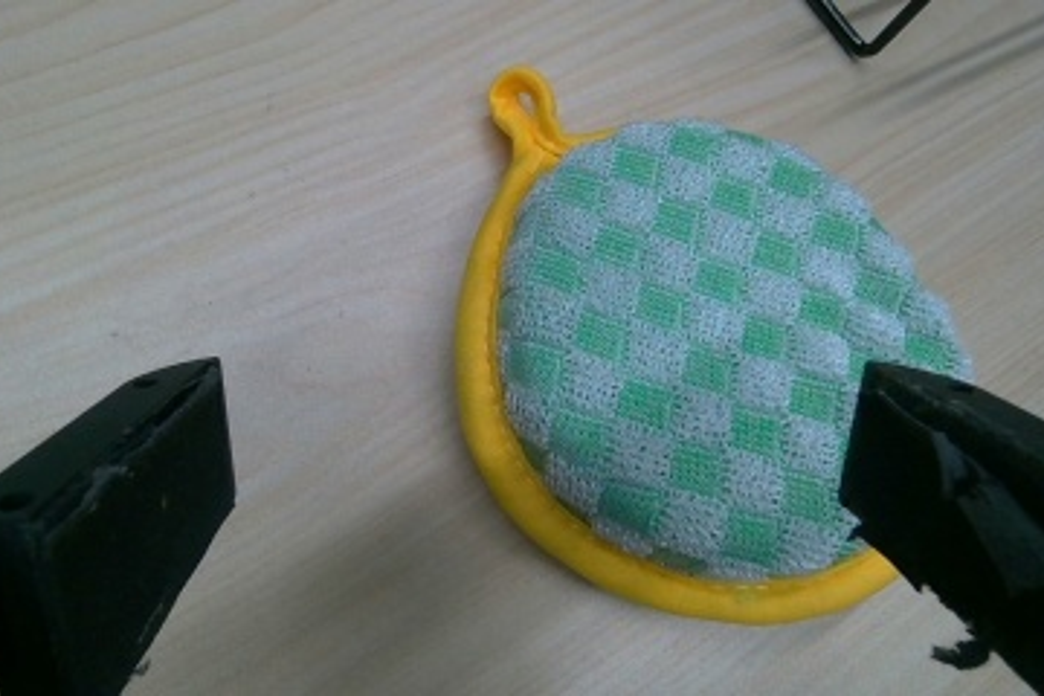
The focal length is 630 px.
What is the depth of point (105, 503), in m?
0.06
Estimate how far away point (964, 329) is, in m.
0.18
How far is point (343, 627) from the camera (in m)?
0.13
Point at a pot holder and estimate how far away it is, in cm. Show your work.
Pixel: (688, 291)
Edge pixels: (623, 594), (757, 138)
Size in pixels = sqrt((757 - 623)^2 + (594 - 138)^2) = 475 px
Actual size: about 11.3 cm
Depth = focal length * actual size / size in pixels = 630 * 11.3 / 475 = 15.0 cm
